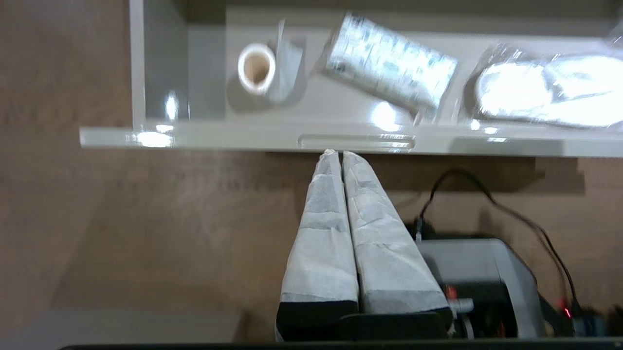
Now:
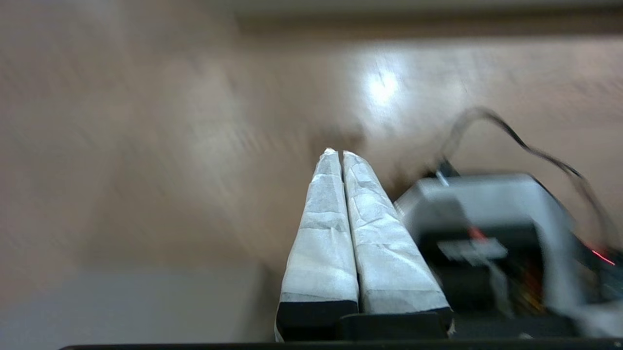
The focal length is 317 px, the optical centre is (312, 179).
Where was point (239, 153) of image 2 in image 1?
[224, 201]
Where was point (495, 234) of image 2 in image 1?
[465, 289]
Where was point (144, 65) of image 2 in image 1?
hidden
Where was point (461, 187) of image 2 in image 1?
[435, 245]
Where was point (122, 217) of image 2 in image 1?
[101, 261]
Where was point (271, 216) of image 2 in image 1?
[253, 264]
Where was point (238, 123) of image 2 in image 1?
[225, 172]
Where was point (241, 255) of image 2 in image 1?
[221, 303]
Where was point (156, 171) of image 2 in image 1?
[141, 216]
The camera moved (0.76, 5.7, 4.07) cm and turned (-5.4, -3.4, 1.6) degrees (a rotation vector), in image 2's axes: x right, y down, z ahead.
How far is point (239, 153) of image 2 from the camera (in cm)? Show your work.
Same point in image 1: (224, 201)
Lens distortion: small
Corrected for the turn = (224, 201) rotated by (5.4, 3.4, -1.6) degrees = (244, 173)
Disparity in y = 173 - 153 = 20 px
Pixels from centre = 173 - 179 = -6 px
Depth = (focal length * move down - pixels from centre * move ahead) / disparity = (317 * 5.7 - (-6) * 4.07) / 20 = (1806.9 - (-24.42)) / 20 = 1831.32 / 20 = 91.6 cm
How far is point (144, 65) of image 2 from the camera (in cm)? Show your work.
Same point in image 1: hidden, so can't triangulate
Estimated depth ~ 87.4 cm
